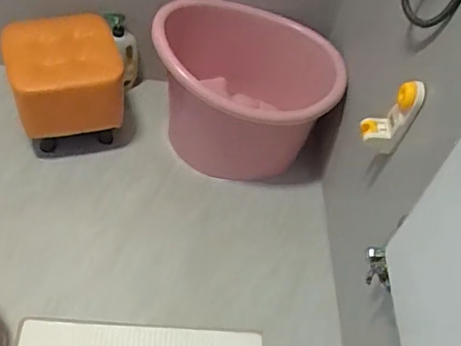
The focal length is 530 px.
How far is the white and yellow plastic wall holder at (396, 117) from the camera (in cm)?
107.6
